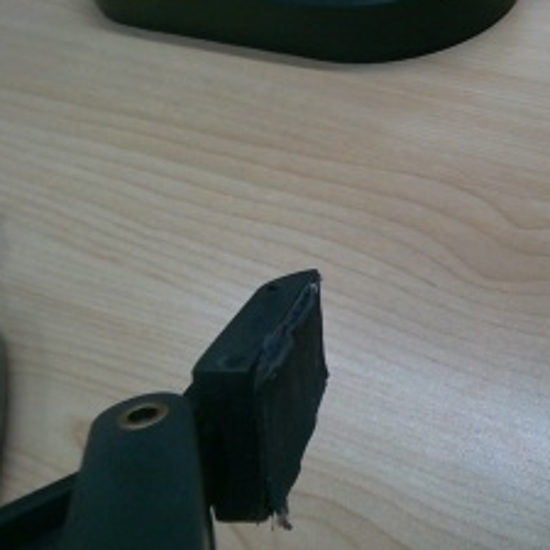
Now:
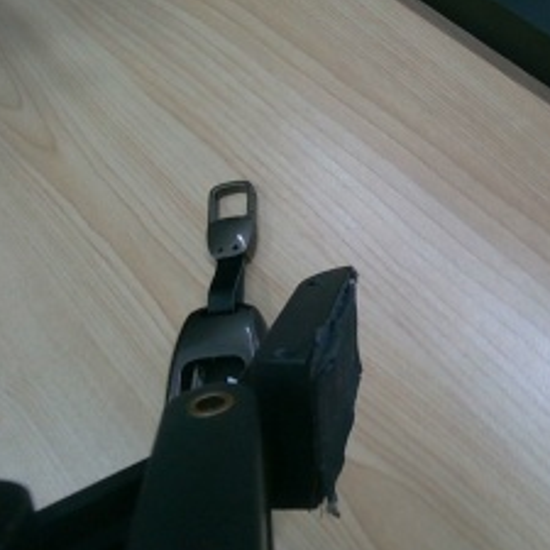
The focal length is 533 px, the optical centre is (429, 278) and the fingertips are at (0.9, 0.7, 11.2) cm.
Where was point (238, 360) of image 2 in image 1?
out of view
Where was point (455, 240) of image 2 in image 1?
[208, 189]
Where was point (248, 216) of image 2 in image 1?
out of view
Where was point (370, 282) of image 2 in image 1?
[121, 251]
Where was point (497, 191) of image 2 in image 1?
[247, 140]
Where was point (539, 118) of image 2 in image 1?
[280, 77]
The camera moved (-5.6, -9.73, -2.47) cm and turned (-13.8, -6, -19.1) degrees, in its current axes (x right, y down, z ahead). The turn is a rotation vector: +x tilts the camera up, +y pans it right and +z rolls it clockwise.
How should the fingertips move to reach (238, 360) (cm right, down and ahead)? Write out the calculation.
In image 1: out of view, so can't triangulate
Estimated depth ≈ 20.0 cm
Right of the camera = (x - centre x) * depth / focal length = (238 - 429) * 20.0 / 533 = -7.2 cm
Down from the camera = (y - centre y) * depth / focal length = (360 - 278) * 20.0 / 533 = 3.1 cm
Offset = (right, down, depth) - fingertips = (-7.2, 3.1, 20.0) - (0.9, 0.7, 11.2) = (-8.1, 2.4, 8.8) cm
If I closed now, would that point be between the fingertips? no
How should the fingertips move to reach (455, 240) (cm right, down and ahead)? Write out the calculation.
In image 1: (208, 189)
Lens distortion: small
Corrected for the turn = (208, 189) rotated by (13.8, 6, 19.1) degrees = (319, -8)
Parallax in y = -8 - 240 = -248 px
Pixels from centre = -8 - 278 = -286 px
Depth = (focal length * move down - pixels from centre * move ahead) / parallax = (533 * (-9.73) - (-286) * (-2.47)) / (-248) = (-5186.09 - 706.42) / (-248) = -5892.51 / (-248) = 23.8 cm
Right of the camera = (x - centre x) * depth / focal length = (455 - 429) * 23.8 / 533 = 1.2 cm
Down from the camera = (y - centre y) * depth / focal length = (240 - 278) * 23.8 / 533 = -1.7 cm
Offset = (right, down, depth) - fingertips = (1.2, -1.7, 23.8) - (0.9, 0.7, 11.2) = (0.3, -2.4, 12.6) cm
If I closed now, would that point be between the fingertips? no
